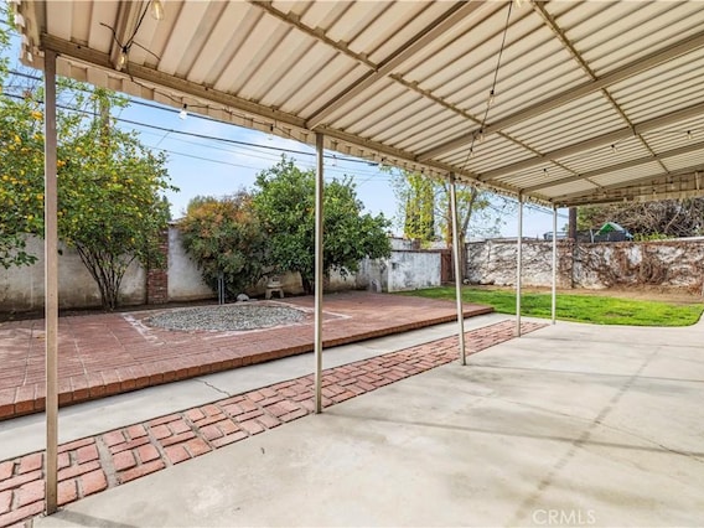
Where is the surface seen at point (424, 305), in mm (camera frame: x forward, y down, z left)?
(8180, 942, -1645)

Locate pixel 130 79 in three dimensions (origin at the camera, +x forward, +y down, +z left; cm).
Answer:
(205, -105, 126)

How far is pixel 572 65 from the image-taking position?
2.44m

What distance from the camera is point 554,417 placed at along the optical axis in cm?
276

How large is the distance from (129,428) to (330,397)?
1505mm

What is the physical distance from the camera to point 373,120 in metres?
2.99

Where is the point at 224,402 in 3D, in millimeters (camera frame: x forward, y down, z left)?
(3012, 1155, 1063)

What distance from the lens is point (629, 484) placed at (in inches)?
76.2

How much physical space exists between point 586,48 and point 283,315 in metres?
5.64

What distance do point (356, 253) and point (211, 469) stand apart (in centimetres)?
774

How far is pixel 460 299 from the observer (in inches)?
162

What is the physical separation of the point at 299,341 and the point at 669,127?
465 cm

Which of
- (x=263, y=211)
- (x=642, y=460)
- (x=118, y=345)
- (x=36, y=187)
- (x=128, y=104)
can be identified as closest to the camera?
(x=642, y=460)

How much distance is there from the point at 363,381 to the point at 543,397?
5.27 ft

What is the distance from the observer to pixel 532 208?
1628 centimetres

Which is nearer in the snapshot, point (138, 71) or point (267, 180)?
point (138, 71)

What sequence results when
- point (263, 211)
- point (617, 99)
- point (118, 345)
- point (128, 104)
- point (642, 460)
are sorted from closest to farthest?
point (642, 460) < point (617, 99) < point (118, 345) < point (128, 104) < point (263, 211)

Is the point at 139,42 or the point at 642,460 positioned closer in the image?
the point at 139,42

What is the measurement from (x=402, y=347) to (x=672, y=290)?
1176 cm

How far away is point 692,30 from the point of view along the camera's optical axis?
7.30 ft

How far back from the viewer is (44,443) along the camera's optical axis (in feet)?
7.73

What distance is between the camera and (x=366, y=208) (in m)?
10.3

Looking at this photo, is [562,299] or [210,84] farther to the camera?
[562,299]
